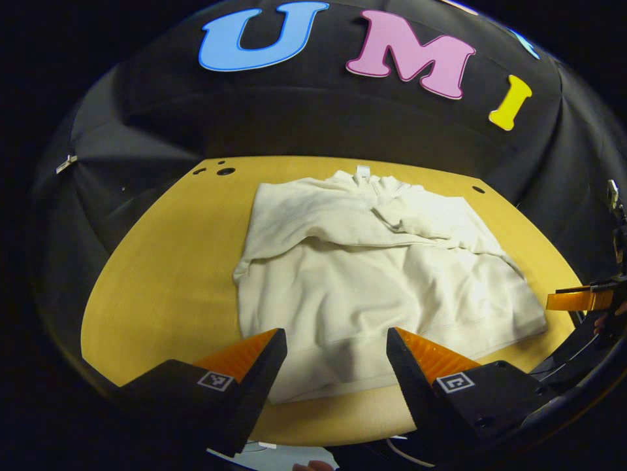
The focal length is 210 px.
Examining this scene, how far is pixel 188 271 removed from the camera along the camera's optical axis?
26.3 centimetres

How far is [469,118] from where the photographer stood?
42.1 cm

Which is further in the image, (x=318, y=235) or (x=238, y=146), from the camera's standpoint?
(x=238, y=146)

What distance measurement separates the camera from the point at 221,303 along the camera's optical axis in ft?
0.747

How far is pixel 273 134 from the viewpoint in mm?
546

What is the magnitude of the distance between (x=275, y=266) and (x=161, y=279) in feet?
0.604

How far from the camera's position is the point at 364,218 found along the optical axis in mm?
310

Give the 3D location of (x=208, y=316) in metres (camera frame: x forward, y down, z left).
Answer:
(0.211, 0.108, 0.129)

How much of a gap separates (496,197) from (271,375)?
33.18 inches

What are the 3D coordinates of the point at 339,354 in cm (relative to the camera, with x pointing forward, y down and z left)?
(17.3, 13.2, -2.2)

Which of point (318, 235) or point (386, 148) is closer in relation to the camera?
point (318, 235)

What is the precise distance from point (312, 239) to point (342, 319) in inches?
5.56

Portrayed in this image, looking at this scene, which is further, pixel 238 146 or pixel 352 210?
pixel 238 146

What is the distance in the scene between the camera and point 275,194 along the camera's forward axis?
16.01 inches

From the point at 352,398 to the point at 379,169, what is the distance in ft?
2.057

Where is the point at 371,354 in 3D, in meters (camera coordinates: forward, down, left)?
(0.170, 0.133, -0.054)

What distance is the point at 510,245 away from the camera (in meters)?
0.321

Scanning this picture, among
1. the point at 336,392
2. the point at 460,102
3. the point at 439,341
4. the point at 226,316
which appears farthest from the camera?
the point at 460,102

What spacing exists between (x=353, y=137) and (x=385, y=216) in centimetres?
36.7

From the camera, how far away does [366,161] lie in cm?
62.3

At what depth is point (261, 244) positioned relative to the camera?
0.282 meters

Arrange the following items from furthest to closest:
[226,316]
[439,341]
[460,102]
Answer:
[460,102], [226,316], [439,341]

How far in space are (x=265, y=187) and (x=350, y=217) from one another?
21.6 cm
